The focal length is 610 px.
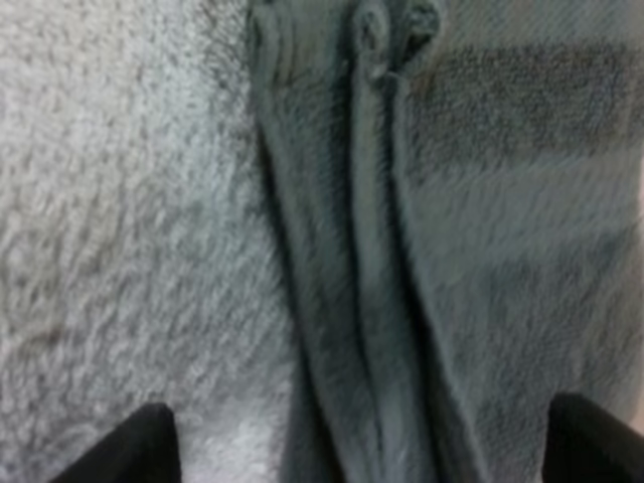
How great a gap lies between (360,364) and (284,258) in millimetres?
32

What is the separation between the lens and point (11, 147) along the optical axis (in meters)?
0.091

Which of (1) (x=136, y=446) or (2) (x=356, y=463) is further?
(2) (x=356, y=463)

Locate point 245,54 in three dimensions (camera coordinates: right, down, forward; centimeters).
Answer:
(-1.7, -3.8, 11.8)

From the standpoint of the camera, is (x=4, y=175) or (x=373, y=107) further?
(x=373, y=107)

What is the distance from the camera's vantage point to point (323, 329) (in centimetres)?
13.5

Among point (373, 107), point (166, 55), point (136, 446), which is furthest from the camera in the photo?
point (373, 107)

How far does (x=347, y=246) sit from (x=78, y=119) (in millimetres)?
60

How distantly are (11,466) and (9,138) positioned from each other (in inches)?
2.07

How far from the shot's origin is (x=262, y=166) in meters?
0.127

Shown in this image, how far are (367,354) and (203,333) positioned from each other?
0.039 meters

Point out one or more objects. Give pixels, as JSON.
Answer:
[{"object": "folded towel", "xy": [503, 252]}]

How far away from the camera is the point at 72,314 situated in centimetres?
10.3

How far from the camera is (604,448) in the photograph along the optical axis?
0.254 ft

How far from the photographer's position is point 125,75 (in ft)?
0.335

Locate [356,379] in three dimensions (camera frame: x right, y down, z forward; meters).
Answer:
(0.005, 0.030, 0.145)

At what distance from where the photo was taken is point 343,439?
0.145 meters

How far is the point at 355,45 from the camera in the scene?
128 mm
